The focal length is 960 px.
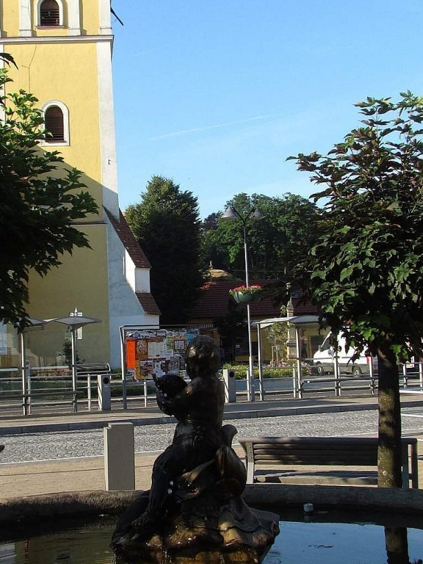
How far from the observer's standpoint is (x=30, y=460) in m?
16.3

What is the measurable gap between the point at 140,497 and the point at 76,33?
38902 millimetres

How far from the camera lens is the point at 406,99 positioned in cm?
906

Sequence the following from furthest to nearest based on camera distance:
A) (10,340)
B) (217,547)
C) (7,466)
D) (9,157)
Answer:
(10,340), (7,466), (9,157), (217,547)

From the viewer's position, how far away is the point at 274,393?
32504 mm

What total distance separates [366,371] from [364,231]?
36.2 m

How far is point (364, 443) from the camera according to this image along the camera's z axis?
31.7 ft

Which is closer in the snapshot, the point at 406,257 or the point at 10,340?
the point at 406,257

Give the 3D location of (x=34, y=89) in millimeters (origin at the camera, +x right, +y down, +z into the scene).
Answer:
(-7792, -8469, 41638)

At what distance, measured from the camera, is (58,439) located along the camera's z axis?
20341mm

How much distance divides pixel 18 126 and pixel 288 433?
1260 cm

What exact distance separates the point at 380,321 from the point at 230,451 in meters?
3.59

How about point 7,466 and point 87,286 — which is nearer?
point 7,466

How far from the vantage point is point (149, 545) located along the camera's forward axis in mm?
5554

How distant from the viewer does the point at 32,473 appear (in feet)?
45.8

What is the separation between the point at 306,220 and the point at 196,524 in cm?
453

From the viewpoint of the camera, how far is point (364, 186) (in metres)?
9.13

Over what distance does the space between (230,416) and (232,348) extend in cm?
3475

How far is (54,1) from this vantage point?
140ft

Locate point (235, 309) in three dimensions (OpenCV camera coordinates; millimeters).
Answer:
(1492, 1720, 60188)

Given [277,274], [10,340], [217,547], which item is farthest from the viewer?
[10,340]

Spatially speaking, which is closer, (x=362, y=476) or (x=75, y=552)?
(x=75, y=552)

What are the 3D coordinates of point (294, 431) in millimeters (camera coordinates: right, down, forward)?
(1723, 3091, 20084)
